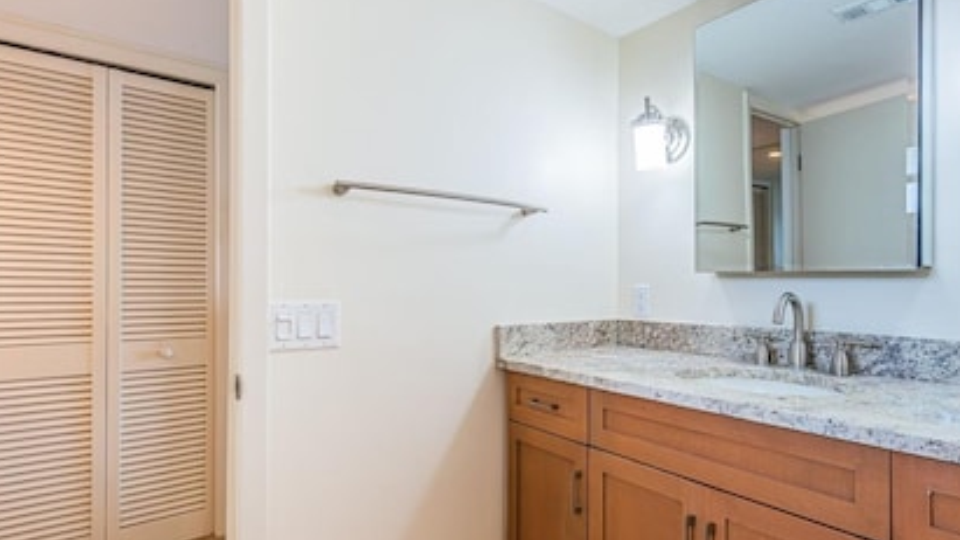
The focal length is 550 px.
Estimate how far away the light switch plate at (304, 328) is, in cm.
144.3
